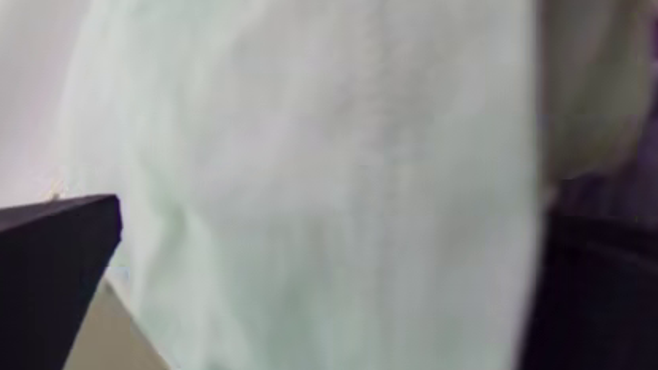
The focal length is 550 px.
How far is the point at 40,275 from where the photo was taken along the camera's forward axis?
7.6 centimetres

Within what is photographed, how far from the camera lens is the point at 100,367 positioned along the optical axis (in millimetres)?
516

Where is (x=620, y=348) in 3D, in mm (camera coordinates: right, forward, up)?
(37, 60, -22)

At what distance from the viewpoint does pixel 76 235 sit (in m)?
0.088

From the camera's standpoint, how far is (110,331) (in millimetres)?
497

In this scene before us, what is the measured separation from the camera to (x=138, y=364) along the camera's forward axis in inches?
18.61

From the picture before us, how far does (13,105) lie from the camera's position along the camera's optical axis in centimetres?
48.2

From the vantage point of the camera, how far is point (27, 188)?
63.8cm

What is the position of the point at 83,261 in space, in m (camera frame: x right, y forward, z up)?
(-0.044, 0.092, -0.015)

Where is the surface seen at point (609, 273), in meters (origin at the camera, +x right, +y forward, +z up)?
(0.035, 0.063, -0.013)

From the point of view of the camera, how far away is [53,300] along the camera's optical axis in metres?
0.081

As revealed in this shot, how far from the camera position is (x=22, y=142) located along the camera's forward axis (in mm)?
547
